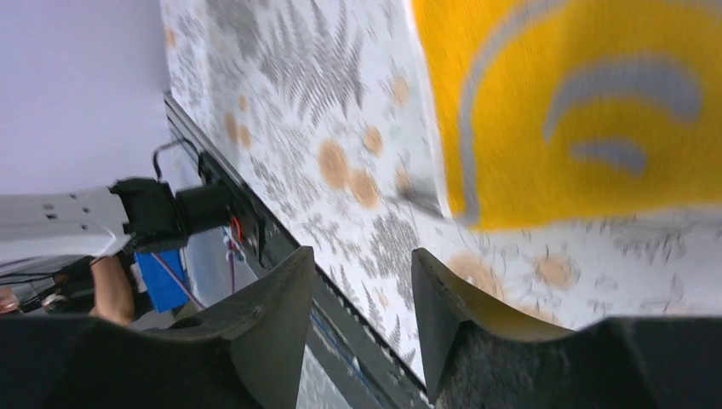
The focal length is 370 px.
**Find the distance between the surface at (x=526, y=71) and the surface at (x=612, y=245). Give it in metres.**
0.082

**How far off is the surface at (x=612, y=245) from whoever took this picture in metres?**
0.155

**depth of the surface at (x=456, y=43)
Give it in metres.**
0.168

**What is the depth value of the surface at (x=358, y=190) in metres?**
0.284

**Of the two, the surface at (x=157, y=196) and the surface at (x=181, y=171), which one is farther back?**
surface at (x=181, y=171)

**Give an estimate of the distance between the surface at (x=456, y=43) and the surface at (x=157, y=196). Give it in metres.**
0.400

